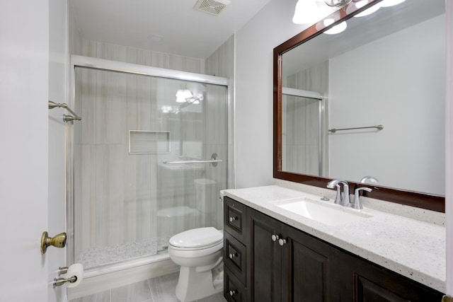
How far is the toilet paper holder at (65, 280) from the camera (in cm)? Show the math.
Edge pixels: (53, 279), (77, 279)
Physical span ≈ 10.1 cm
Span in the image = 77 − 53 = 24 px
Focal length ≈ 210 px
Distance from the camera = focal length × physical span ÷ span in the image = 210 × 10.1 ÷ 24 = 88.4 cm
